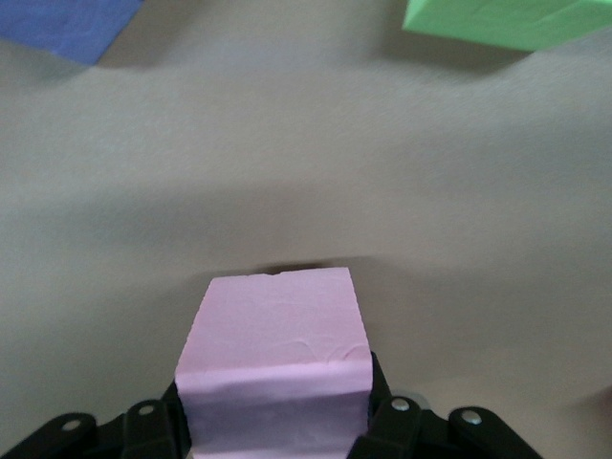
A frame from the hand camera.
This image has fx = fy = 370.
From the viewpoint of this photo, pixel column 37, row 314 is 0.204 m away.
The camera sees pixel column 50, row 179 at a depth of 0.185 m.
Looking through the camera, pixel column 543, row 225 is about 0.181 m away.
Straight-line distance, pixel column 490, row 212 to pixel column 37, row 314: 0.247 m.
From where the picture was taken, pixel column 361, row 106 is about 0.170 m away.
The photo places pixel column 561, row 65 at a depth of 0.163 m.
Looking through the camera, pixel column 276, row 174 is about 0.179 m away.
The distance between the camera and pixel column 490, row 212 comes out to 0.180 m.
